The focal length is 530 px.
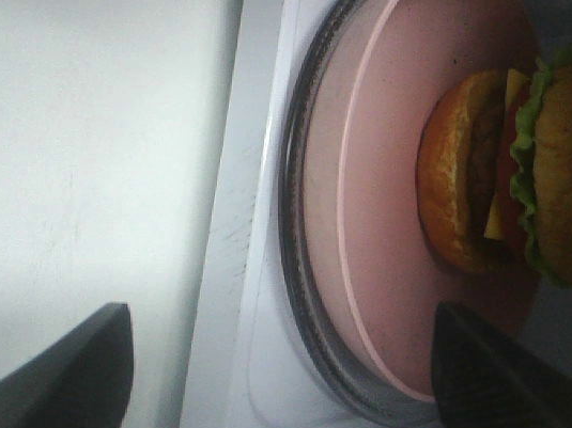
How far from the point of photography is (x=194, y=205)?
24.6 centimetres

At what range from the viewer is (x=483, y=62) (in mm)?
298

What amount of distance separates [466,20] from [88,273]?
0.224 m

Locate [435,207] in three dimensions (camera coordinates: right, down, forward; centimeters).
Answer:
(7.4, -0.3, 26.6)

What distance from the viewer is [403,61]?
0.859 feet

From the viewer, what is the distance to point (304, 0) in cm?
22.6

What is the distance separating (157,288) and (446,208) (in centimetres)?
14.1

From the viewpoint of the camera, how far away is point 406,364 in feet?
0.826

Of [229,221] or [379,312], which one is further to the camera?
[379,312]

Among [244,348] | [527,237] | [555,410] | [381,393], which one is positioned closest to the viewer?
[555,410]

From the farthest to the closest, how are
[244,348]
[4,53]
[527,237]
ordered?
[527,237], [244,348], [4,53]

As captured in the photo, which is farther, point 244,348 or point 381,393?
point 381,393

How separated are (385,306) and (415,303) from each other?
24mm

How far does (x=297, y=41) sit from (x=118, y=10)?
0.074 meters

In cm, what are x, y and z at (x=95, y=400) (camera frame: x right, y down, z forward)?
(-3.4, 3.3, 9.7)

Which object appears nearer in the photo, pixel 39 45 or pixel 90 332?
pixel 90 332

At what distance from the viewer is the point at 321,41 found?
0.221m

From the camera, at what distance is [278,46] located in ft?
0.712

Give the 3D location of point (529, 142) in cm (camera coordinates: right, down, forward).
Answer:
(10.5, -3.1, 23.0)

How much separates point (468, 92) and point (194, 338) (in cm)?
17.7

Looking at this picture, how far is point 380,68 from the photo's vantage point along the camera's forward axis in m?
0.250

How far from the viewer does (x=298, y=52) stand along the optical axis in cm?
22.3

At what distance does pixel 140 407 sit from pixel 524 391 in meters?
0.188
